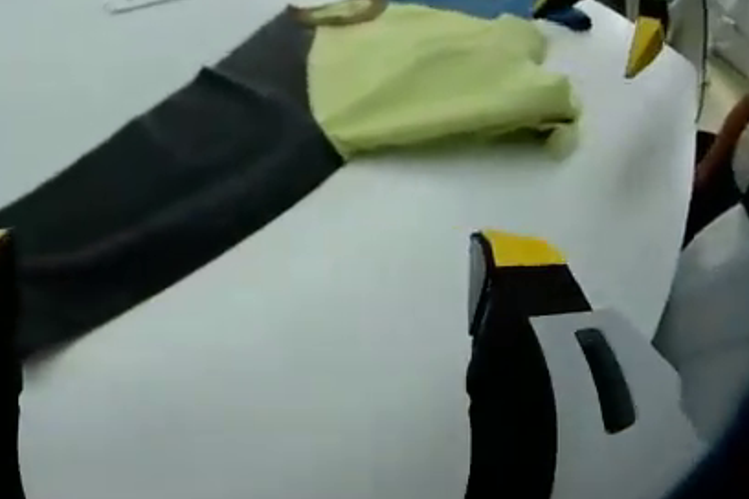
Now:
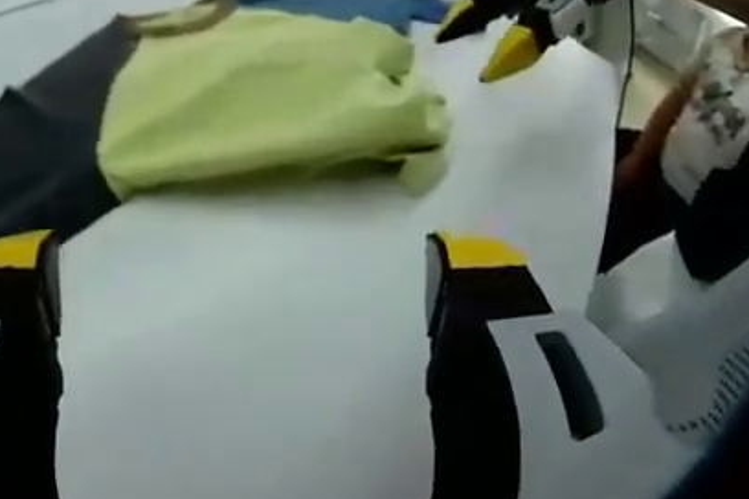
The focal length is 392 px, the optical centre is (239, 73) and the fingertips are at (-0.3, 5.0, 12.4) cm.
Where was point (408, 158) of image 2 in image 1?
[557, 127]
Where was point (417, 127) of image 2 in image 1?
[563, 103]
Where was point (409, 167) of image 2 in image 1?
[557, 135]
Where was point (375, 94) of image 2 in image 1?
[532, 76]
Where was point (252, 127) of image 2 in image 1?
[445, 101]
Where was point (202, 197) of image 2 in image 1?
[408, 158]
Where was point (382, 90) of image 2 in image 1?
[536, 73]
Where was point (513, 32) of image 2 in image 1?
[642, 24]
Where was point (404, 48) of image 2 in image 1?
[541, 40]
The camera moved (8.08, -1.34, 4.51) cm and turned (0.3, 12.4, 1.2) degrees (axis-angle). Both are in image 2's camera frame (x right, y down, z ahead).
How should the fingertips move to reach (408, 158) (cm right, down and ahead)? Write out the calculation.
In image 1: (557, 127)
Lens distortion: too large to triangulate
Depth ≈ 21.5 cm
Right of the camera ≈ 10.1 cm
Down from the camera ≈ 5.1 cm
Offset = (right, down, depth) − fingertips = (10.1, 5.1, 21.5) − (-0.3, 5.0, 12.4) = (10.4, 0.1, 9.1) cm
Between the fingers? no
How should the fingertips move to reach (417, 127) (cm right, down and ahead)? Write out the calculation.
In image 1: (563, 103)
Lens distortion: significant, but it mostly cancels in the depth
With the camera's turn undone = (563, 103) rotated by (-0.3, -12.4, -1.2) degrees = (441, 96)
Disparity in y = 96 − 127 = -31 px
Pixels from centre = 96 − 73 = 23 px
Depth = (focal length × move down − pixels from centre × move ahead) ÷ disparity = (392 × (-1.34) − 23 × 4.51) ÷ (-31) = (-525.28 − 103.73) ÷ (-31) = -629.01 ÷ (-31) = 20.3 cm
Right of the camera ≈ 10.0 cm
Down from the camera ≈ 3.0 cm
Offset = (right, down, depth) − fingertips = (10.0, 3.0, 20.3) − (-0.3, 5.0, 12.4) = (10.3, -2.0, 7.9) cm
Between the fingers? no
